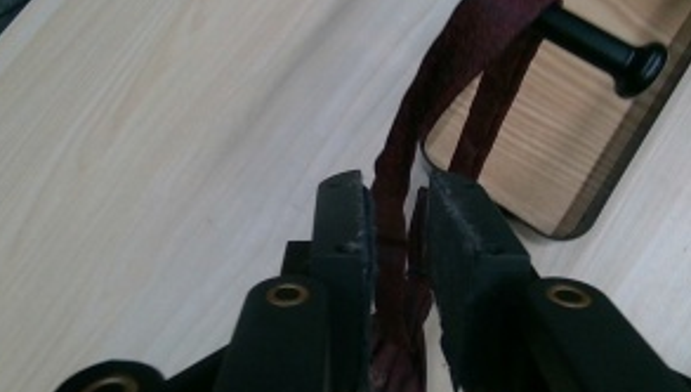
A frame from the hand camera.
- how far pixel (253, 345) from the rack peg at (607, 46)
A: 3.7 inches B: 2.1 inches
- A
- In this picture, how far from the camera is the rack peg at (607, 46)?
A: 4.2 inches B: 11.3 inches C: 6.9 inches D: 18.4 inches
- A
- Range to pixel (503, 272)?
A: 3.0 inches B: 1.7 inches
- A
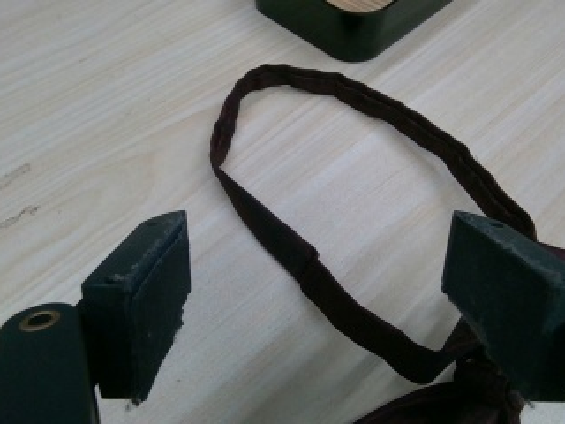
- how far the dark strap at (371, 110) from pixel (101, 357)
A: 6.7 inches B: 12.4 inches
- A
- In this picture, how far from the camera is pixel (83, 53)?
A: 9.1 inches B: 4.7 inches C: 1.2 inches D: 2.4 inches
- A
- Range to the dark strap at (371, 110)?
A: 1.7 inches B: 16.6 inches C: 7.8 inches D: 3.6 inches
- C
